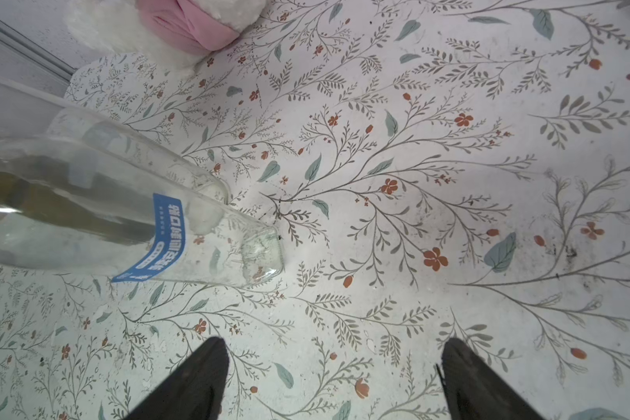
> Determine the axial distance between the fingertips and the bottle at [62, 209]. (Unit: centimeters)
5.3
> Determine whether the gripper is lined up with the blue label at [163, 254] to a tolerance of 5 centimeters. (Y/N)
N
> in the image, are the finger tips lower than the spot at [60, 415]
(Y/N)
N
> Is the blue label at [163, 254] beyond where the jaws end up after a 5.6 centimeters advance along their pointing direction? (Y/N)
Y
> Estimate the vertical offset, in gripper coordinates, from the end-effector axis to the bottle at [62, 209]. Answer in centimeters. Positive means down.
-2.8
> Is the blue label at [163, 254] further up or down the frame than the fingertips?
up
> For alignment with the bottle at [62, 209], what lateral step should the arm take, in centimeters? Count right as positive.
-13.7
